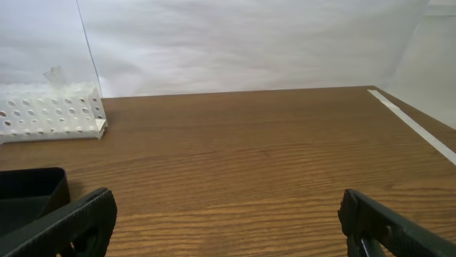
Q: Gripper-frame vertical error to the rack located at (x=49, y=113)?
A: 9.5 cm down
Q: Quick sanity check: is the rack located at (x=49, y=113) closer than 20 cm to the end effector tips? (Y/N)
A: N
